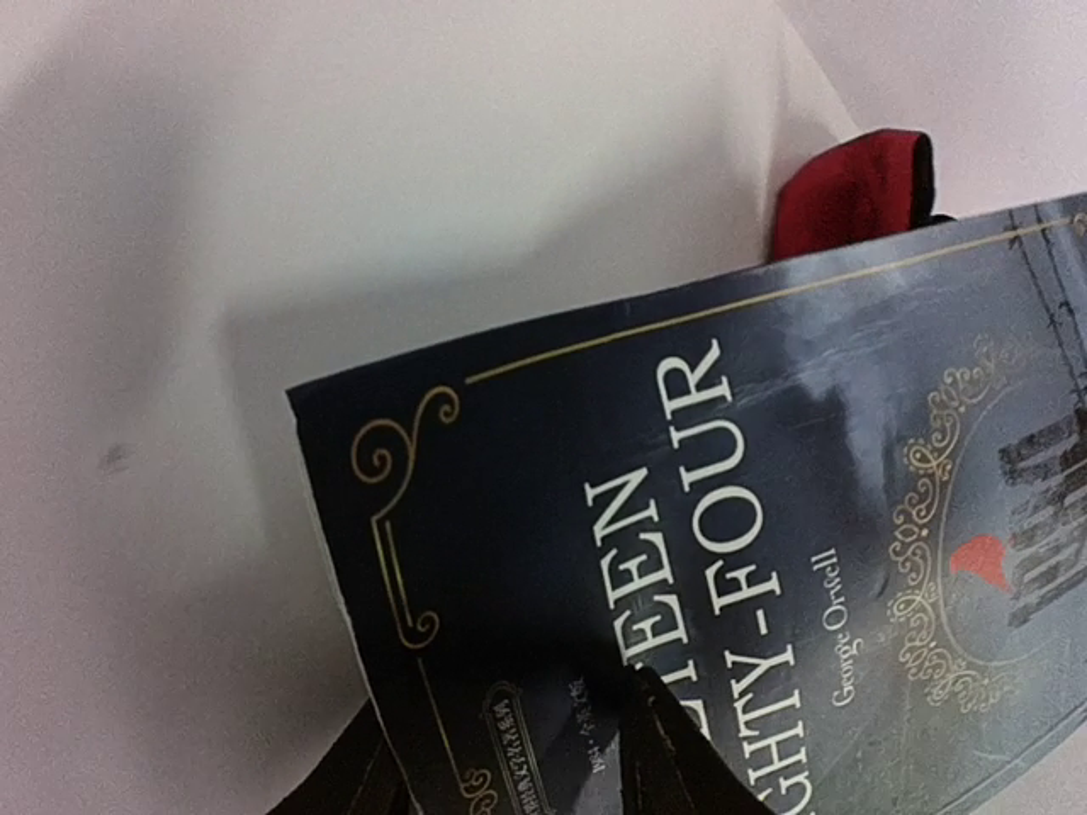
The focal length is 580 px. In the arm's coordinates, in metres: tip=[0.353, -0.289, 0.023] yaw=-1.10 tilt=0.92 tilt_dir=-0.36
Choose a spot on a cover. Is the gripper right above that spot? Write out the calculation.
Cover: at (714, 544)
Spot straight below the gripper: (530, 689)
Error right in the image ≈ 0.018 m
Error up in the image ≈ 0.027 m
Image right, in the arm's axes = (cos(yaw), sin(yaw)) = (cos(-1.10), sin(-1.10)) = (0.454, -0.891)
Image up, in the arm's axes = (-sin(yaw), cos(yaw)) = (0.891, 0.454)
Move = error right × image right + error up × image up = 0.018 × (0.454, -0.891) + 0.027 × (0.891, 0.454) = (0.032, -0.004) m
Target = tip + move = (0.353, -0.289) + (0.032, -0.004) = (0.385, -0.293) m
Distance to move = √(0.032² + (-0.004)²) = 0.032 m
Lined up (within 0.02 m)? 0.032 ≥ 0.02, so no
